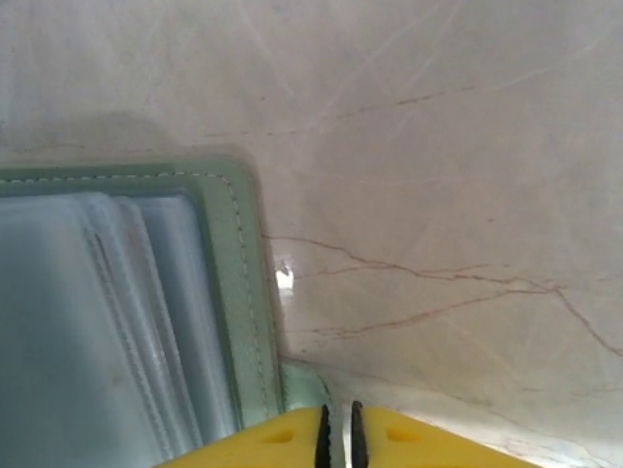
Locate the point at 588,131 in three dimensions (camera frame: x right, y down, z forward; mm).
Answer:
(40, -15, 72)

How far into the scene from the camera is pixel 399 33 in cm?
7.4

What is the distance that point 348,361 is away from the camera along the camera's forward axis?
0.098 m

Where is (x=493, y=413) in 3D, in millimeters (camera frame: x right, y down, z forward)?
(34, 33, 94)

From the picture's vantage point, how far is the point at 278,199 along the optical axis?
3.49 inches

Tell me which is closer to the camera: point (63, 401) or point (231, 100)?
point (231, 100)

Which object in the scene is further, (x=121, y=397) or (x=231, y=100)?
(x=121, y=397)

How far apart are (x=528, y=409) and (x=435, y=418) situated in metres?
0.017

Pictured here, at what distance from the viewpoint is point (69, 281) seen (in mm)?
101

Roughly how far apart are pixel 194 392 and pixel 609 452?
0.262 feet

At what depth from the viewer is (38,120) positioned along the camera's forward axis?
0.095 meters

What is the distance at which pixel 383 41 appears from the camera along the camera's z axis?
2.94 inches

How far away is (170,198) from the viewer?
0.303 ft

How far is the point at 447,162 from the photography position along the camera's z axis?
0.259 feet

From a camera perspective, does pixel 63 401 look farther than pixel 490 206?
Yes

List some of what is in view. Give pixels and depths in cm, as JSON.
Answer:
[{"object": "holder", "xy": [225, 277], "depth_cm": 9.7}]

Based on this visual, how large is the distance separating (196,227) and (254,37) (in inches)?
1.35

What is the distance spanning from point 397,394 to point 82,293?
0.064 m
